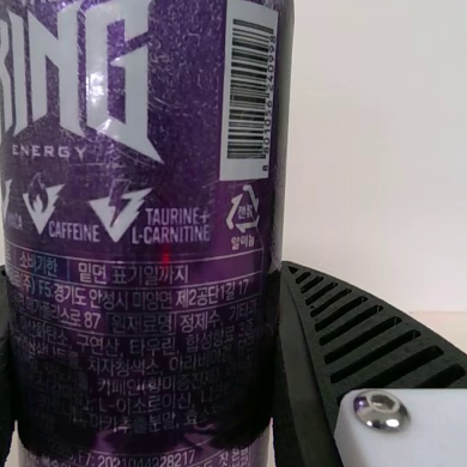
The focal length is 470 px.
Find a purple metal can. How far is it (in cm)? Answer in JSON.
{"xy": [143, 65], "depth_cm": 7.1}
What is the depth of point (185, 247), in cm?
7.8
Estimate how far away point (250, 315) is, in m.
0.089
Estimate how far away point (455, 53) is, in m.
0.226
